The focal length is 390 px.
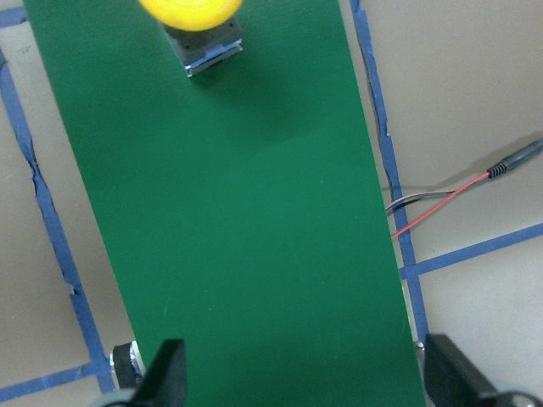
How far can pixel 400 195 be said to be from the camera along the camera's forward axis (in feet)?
0.978

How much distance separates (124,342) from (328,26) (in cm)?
24.6

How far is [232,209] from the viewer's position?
20.9cm

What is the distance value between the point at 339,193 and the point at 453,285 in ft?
0.529

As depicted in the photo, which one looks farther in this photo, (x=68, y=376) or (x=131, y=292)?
(x=68, y=376)

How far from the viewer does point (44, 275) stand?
267 millimetres

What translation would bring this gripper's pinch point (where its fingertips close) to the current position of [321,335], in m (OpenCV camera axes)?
(0.016, 0.018, 0.065)

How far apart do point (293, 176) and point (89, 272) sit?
16.2 centimetres

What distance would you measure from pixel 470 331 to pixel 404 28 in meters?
0.244

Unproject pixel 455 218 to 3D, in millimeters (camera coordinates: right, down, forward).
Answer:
(142, 11, 307)

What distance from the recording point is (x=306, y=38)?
204mm

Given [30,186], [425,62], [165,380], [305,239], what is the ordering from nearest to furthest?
[165,380] → [305,239] → [30,186] → [425,62]

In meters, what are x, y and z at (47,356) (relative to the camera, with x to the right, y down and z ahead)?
(-0.158, 0.107, 0.274)

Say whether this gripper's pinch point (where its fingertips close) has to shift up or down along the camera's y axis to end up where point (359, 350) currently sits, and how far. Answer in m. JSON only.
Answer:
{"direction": "down", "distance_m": 0.028}

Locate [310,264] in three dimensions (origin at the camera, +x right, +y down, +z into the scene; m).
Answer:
(0.020, 0.034, 0.219)

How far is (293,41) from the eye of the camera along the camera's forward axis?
20.3cm

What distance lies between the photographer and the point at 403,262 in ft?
1.002

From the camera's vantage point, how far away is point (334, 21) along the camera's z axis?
205 millimetres

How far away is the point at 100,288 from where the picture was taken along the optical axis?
0.274m

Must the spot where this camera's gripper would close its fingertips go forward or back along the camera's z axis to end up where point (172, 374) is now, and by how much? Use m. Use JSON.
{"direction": "back", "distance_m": 0.032}

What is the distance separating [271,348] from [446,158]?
19.3 centimetres

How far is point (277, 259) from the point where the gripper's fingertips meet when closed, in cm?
6.3

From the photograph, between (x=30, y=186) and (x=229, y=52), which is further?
(x=30, y=186)

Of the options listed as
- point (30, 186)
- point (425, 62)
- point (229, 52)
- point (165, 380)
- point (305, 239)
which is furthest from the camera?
point (425, 62)

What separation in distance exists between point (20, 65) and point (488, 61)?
326 mm

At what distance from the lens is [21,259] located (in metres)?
0.264

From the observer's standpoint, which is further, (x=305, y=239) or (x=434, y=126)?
(x=434, y=126)
